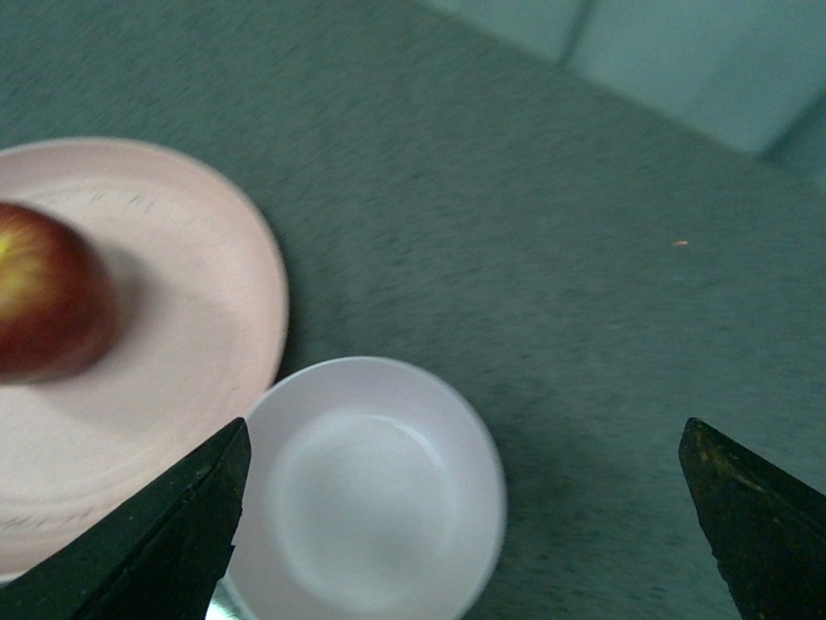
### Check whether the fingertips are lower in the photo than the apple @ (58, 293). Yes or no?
yes

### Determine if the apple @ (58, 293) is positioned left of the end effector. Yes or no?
yes

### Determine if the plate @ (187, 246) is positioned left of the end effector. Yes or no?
yes

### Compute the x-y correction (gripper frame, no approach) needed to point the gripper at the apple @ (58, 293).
15.7 centimeters left, 2.9 centimeters down

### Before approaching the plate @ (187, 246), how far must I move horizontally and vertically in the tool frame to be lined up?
14.2 centimeters left, 4.6 centimeters down

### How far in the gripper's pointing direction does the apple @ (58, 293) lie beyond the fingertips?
11.4 centimeters

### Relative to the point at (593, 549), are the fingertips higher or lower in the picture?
higher

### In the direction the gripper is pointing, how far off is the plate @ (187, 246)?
20.7 centimeters

